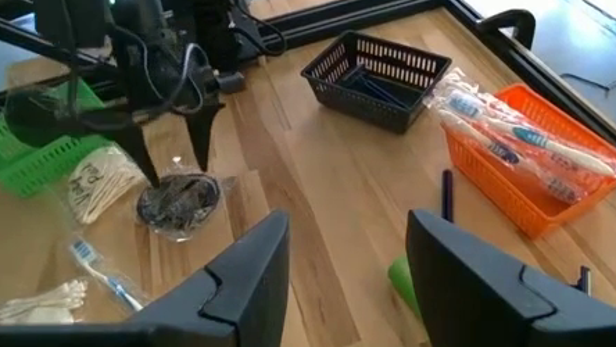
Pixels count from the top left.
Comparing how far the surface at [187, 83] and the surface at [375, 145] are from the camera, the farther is the surface at [375, 145].
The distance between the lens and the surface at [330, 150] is 54.3 cm.
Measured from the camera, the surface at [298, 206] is 49.5 cm away.
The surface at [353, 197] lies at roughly 49.4 cm from the camera.
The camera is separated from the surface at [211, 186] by 52.1 cm.
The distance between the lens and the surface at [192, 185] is 52.3 cm.
